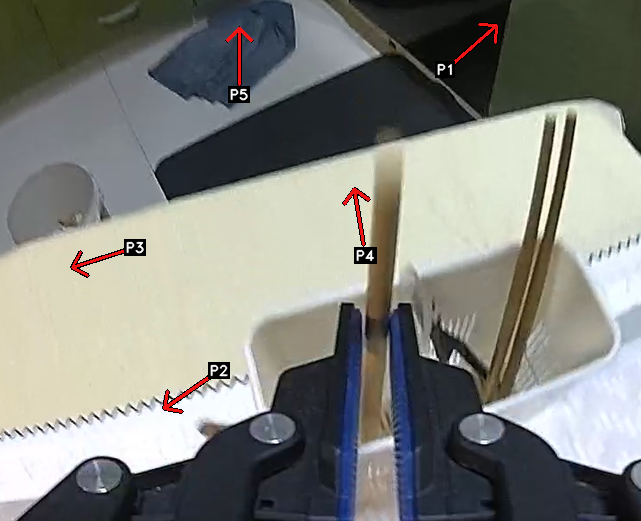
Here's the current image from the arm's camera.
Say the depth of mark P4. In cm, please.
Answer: Seen from the camera, mark P4 lies at a depth of 44.1 cm.
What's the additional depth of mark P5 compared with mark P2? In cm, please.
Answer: The distance from the camera to mark P5 minus the distance to mark P2 comes out to 130.5 cm.
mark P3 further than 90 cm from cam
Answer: no
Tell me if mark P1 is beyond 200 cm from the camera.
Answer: no
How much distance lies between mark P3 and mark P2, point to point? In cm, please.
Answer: distance from mark P3 to mark P2 is roughly 14.8 cm
